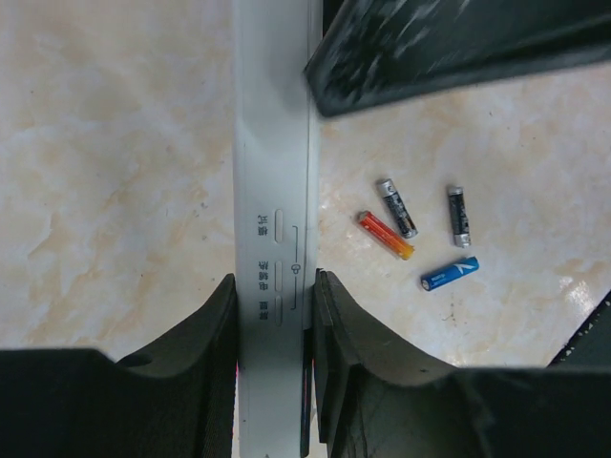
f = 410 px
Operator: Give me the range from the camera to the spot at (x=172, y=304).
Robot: 24.1cm
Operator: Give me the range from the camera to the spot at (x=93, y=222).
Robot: 22.7cm
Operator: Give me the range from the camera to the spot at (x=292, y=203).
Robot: 11.8cm
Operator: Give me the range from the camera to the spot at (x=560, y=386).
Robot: 3.4cm
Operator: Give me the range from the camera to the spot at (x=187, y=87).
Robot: 24.4cm
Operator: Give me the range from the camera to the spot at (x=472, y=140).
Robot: 30.8cm
